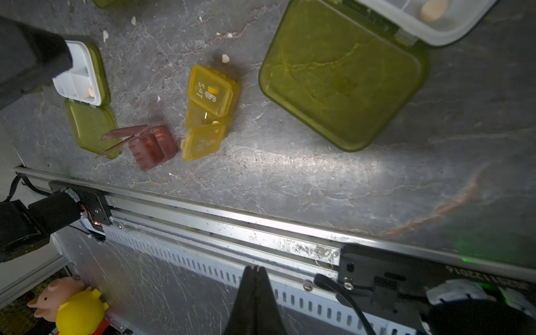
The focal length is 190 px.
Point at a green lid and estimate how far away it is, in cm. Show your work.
Pixel: (339, 75)
Endpoints: (272, 40), (401, 108)
Size in the image = √((401 − 272)² + (108 − 40)²) = 146 px
Physical size ≈ 10.6 cm
Distance = focal length × physical size / size in the image = 190 × 10.6 / 146 = 13.8 cm
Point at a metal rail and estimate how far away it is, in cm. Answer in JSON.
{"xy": [231, 229], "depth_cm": 24.9}
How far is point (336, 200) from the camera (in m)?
0.18
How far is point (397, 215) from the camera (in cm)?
16.2
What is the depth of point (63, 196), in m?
0.37
